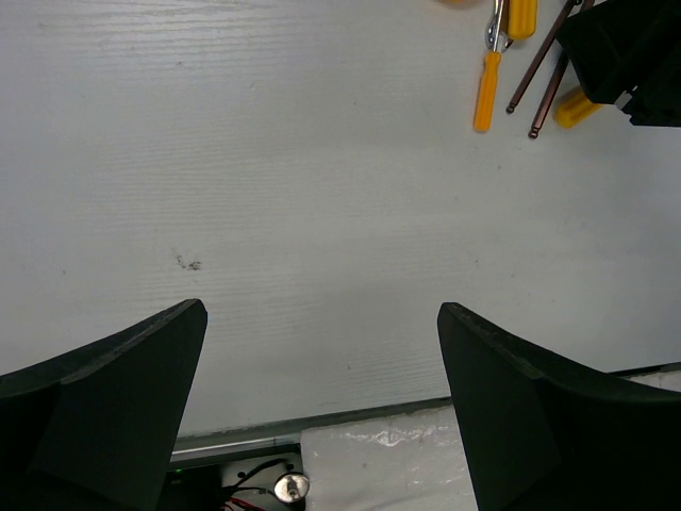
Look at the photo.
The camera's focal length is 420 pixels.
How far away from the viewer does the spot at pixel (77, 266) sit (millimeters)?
276

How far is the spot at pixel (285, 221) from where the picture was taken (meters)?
0.291

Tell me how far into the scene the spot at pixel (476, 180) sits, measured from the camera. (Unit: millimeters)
306

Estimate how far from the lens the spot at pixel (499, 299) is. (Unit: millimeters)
339

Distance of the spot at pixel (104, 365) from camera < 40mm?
no

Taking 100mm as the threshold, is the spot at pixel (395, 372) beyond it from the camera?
yes

